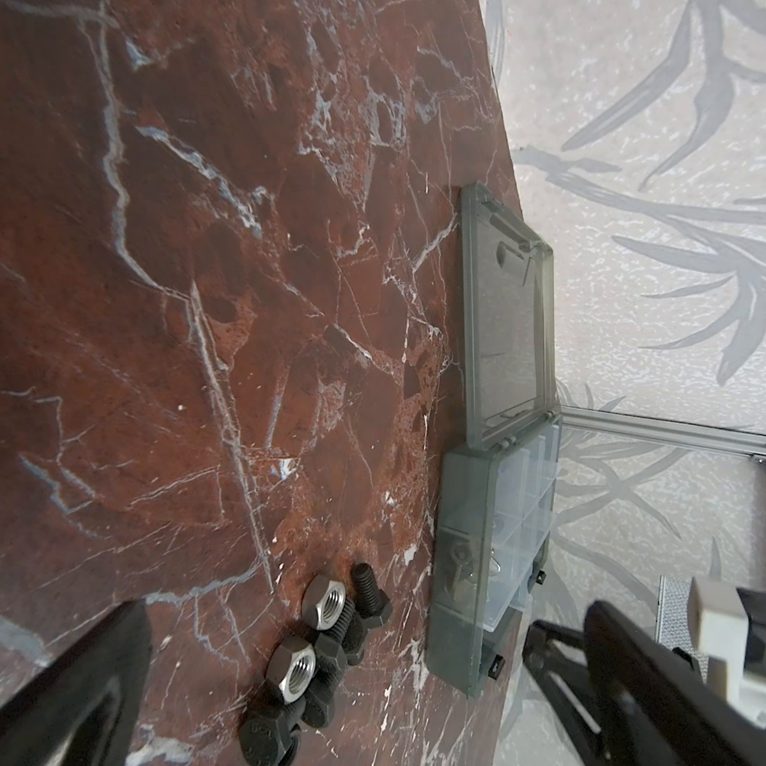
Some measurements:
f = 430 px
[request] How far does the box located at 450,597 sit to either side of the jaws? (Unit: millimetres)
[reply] right: 71mm
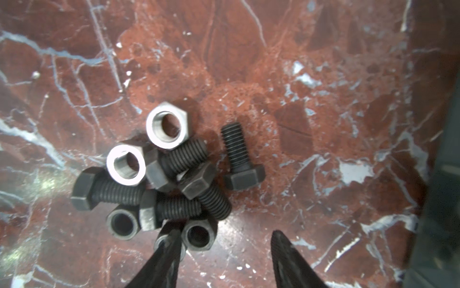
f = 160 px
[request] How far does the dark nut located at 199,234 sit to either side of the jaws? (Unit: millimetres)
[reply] left: 15mm
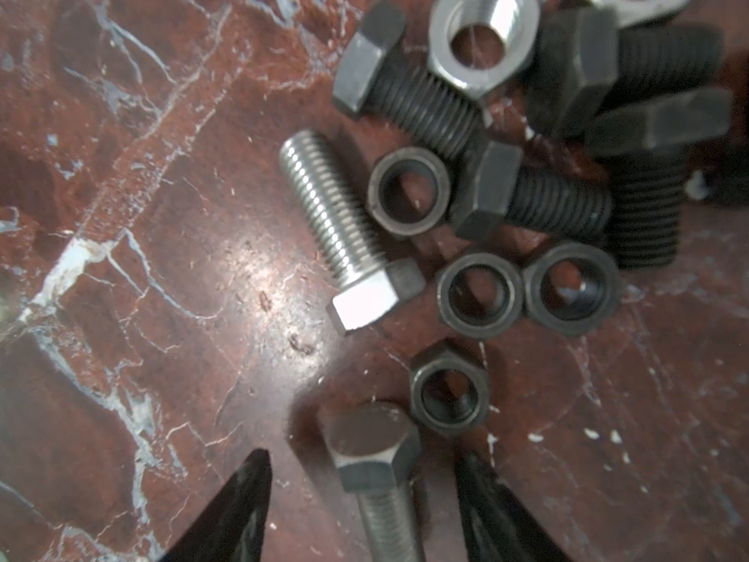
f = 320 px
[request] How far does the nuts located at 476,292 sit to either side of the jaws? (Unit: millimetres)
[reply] right: 34mm
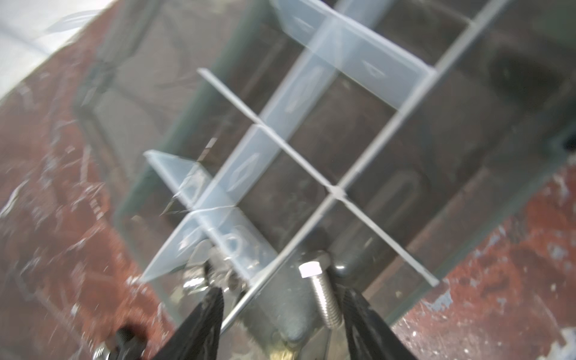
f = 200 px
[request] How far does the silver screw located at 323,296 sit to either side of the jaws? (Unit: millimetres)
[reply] right: 32mm
